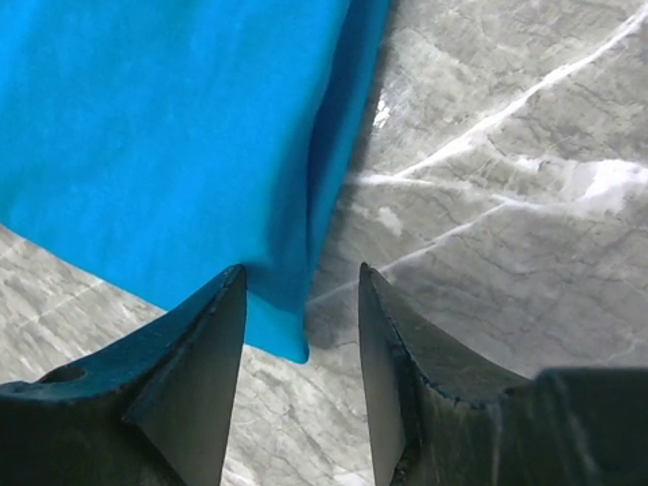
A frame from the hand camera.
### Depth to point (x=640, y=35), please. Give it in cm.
11cm

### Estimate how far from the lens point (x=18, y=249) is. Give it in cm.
25cm

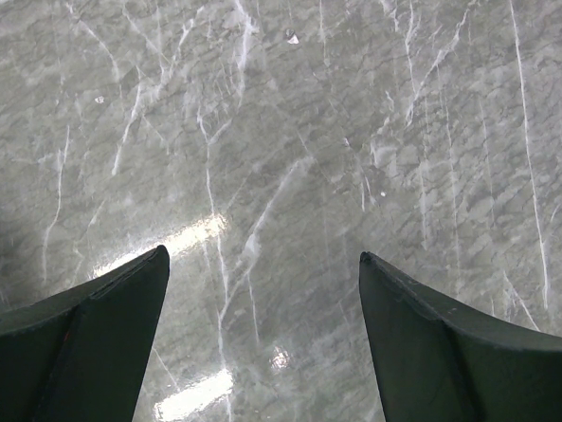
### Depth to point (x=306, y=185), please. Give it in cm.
32cm

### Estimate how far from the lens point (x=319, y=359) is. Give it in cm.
30cm

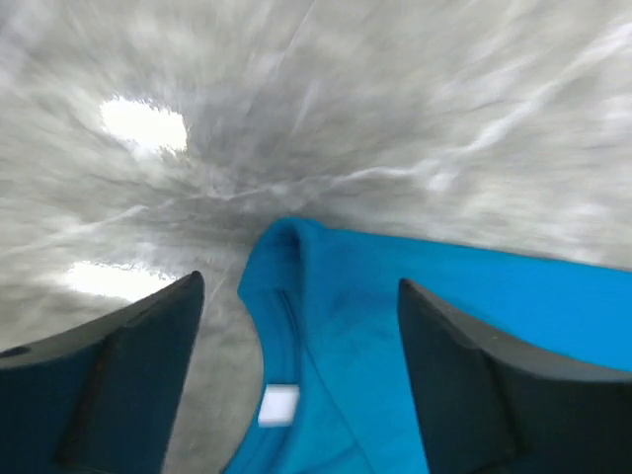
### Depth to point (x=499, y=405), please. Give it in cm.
7cm

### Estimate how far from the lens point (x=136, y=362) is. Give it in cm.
10cm

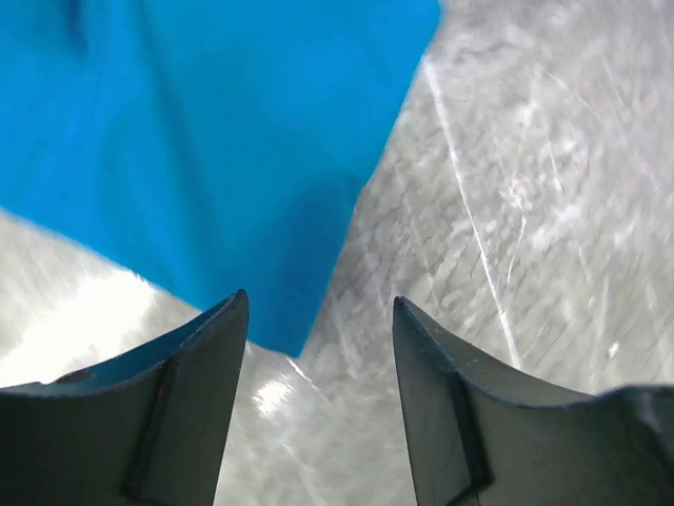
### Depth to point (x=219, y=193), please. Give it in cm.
22cm

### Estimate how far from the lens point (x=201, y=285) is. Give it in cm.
21cm

